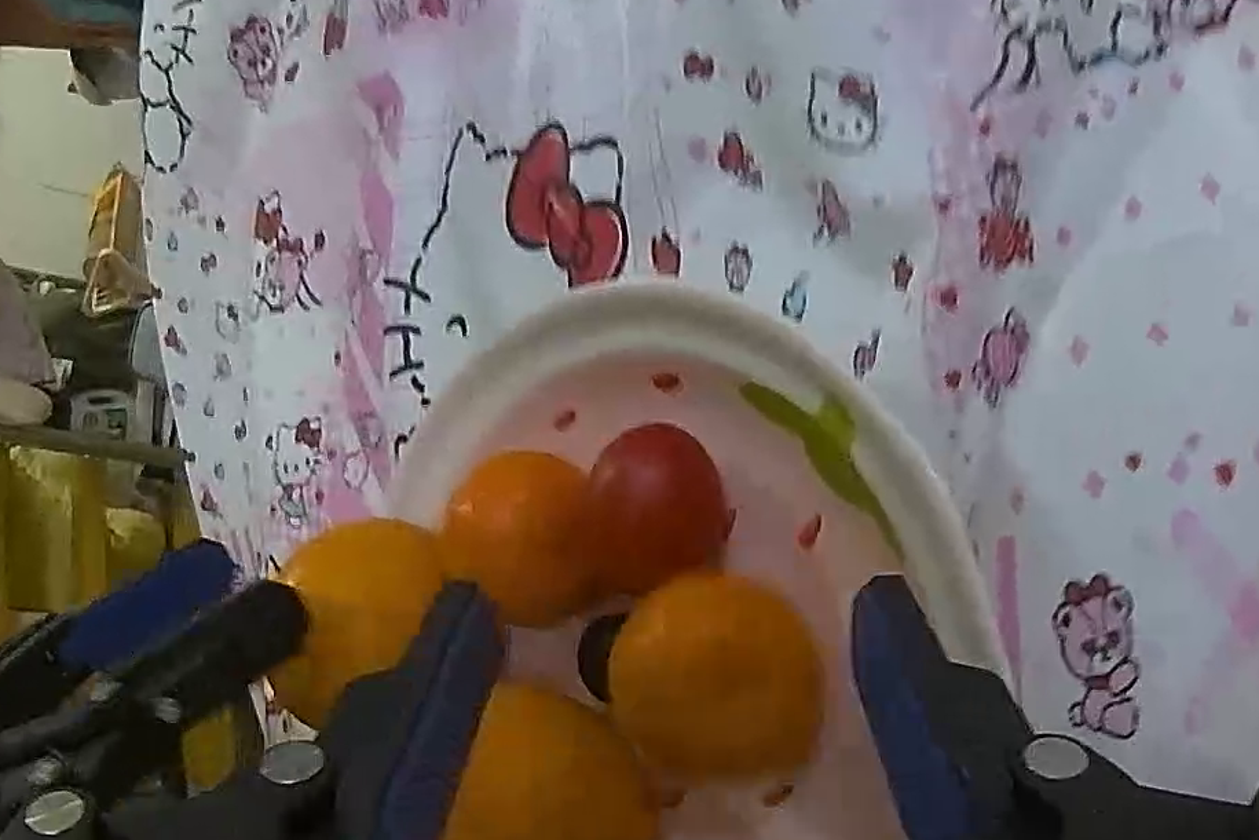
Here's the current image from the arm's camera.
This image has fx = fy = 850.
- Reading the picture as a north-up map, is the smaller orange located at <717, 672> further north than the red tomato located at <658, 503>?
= no
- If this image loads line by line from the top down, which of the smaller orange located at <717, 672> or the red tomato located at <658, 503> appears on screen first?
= the red tomato
